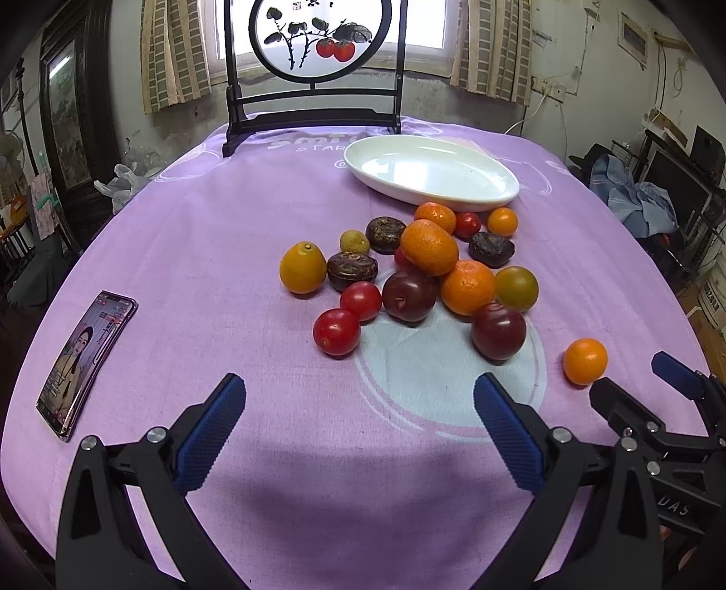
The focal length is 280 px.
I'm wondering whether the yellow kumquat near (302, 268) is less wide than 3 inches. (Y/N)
Y
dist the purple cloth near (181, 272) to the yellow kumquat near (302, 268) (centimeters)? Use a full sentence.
A string stretched from the purple cloth near (181, 272) to the yellow kumquat near (302, 268) would measure 14.3 centimeters.
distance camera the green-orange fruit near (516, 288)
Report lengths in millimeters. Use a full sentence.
Relative to the camera, the green-orange fruit near (516, 288) sits at a depth of 200 millimeters.
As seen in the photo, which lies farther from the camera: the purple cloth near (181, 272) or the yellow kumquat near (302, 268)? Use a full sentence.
Of the purple cloth near (181, 272) and the yellow kumquat near (302, 268), the one sitting further away is the purple cloth.
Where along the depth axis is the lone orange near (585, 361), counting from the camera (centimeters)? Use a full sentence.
From where the picture was taken, the lone orange near (585, 361) is about 15.3 centimeters away.
